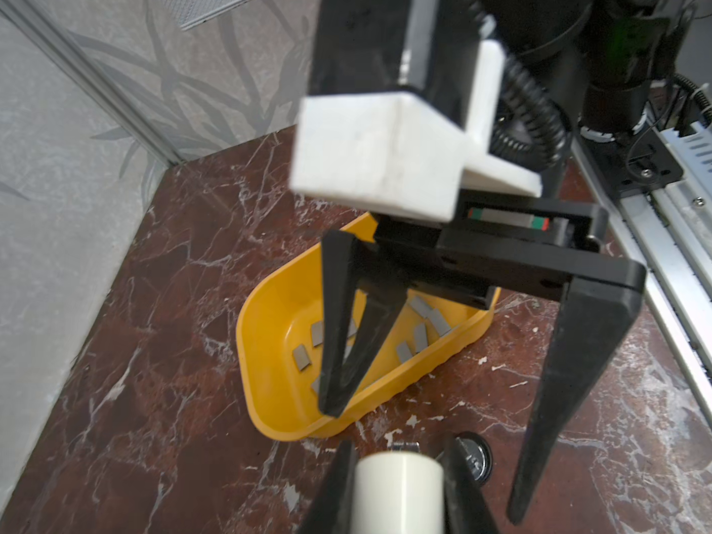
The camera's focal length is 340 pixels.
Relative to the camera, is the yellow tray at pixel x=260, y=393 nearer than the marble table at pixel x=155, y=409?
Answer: Yep.
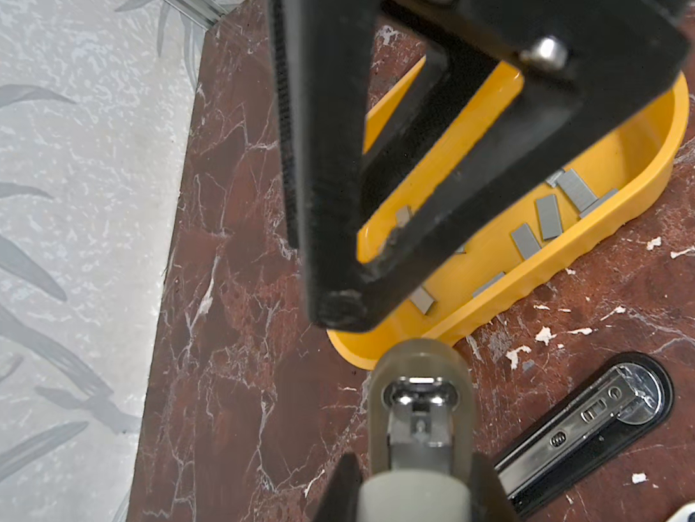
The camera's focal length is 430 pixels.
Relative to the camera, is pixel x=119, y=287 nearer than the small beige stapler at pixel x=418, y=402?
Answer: Nope.
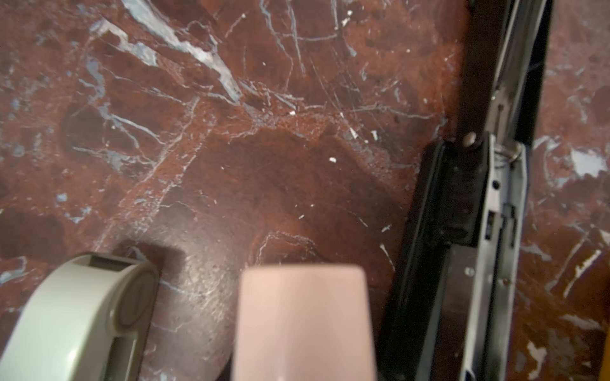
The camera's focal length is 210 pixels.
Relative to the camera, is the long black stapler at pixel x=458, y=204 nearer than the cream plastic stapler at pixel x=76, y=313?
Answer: Nope.
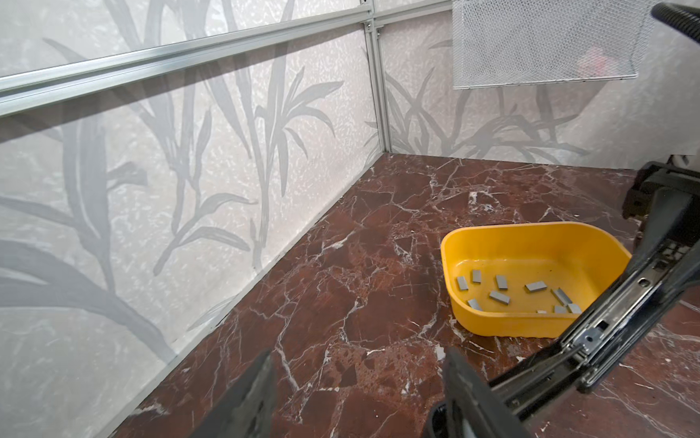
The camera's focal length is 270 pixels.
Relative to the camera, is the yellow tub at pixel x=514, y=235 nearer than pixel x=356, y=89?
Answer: Yep.
